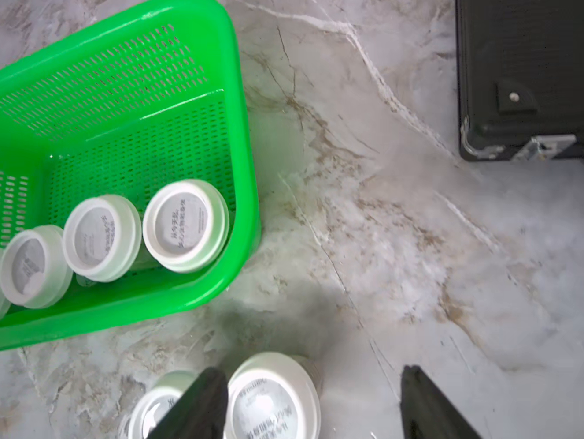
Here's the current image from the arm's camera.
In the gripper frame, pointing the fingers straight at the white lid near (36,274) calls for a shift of 25.8 cm left and 8.2 cm down.
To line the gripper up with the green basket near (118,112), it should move 24.4 cm left and 2.8 cm up.
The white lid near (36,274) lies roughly 31.2 cm from the fingertips.
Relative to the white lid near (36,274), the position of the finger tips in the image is lower.
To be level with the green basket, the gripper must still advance 31.4 cm.
